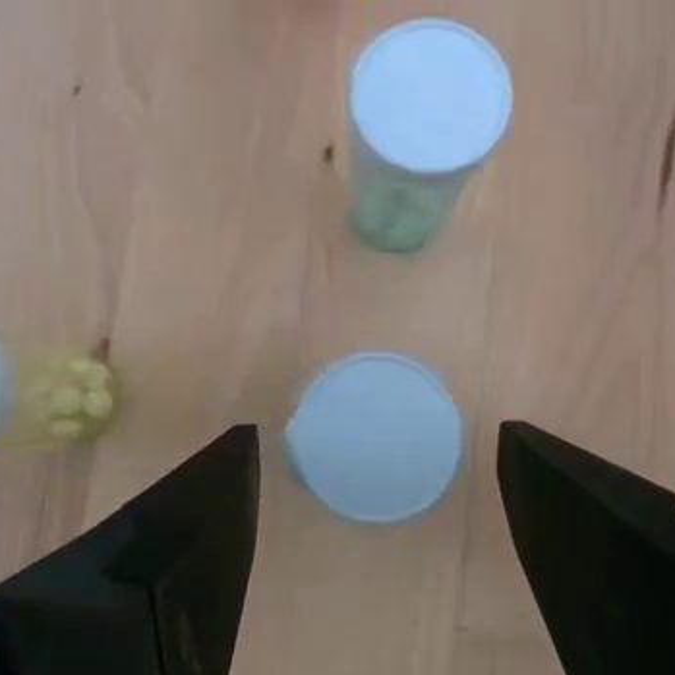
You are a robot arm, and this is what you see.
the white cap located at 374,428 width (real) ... 2.5 cm.
